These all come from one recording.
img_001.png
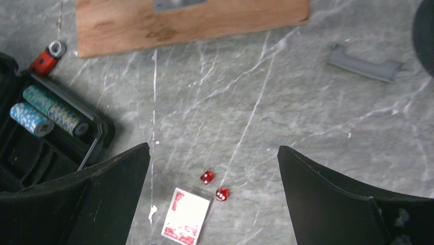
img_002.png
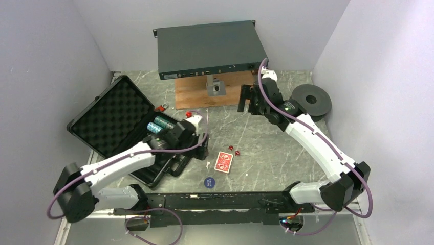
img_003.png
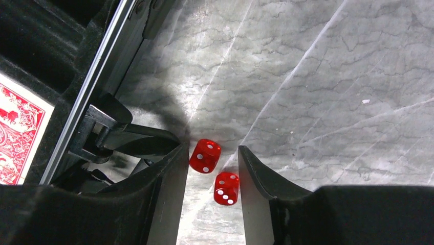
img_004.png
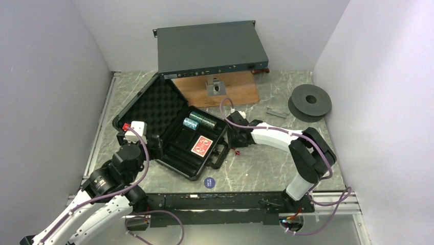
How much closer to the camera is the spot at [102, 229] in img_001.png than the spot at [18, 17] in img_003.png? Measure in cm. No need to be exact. 4cm
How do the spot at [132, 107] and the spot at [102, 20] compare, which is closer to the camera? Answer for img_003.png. the spot at [102, 20]
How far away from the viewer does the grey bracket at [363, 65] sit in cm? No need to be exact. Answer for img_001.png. about 35cm
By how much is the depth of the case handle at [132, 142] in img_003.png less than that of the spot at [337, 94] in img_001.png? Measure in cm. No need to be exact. 23cm
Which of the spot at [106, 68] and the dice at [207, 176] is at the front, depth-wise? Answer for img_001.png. the dice at [207, 176]
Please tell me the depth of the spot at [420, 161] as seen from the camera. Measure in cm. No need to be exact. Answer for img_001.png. about 33cm
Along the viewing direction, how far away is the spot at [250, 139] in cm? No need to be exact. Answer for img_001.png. about 38cm
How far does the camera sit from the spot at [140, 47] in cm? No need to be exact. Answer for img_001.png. about 42cm
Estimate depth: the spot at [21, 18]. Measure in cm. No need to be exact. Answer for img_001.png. about 48cm
